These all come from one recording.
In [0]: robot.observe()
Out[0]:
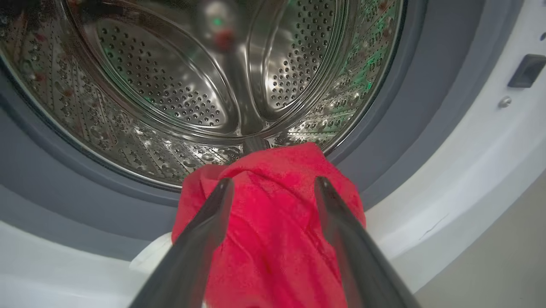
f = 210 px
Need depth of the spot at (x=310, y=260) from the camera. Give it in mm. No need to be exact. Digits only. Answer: 140
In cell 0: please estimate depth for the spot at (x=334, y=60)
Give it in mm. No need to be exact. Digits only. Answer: 441
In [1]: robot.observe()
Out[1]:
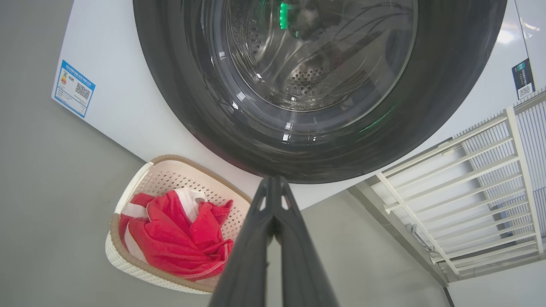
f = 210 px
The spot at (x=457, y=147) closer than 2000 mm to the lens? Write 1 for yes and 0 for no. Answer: 1
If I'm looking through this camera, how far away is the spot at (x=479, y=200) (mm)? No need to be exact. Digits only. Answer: 1398
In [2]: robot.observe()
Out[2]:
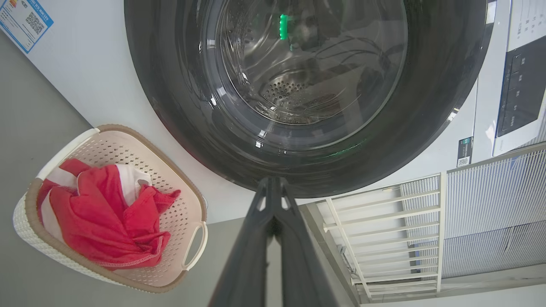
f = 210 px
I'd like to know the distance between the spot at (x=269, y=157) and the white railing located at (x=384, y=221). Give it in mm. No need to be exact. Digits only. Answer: 1558
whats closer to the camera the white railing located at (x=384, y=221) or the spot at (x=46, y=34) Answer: spot at (x=46, y=34)
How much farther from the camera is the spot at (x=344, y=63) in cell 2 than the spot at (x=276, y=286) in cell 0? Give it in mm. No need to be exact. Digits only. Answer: 204
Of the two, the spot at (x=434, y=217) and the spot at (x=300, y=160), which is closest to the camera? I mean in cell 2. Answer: spot at (x=300, y=160)
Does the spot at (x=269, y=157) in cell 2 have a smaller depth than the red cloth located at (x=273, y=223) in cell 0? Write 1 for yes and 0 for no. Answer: 0
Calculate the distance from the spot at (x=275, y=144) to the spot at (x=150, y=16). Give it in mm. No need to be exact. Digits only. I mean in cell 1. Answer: 285
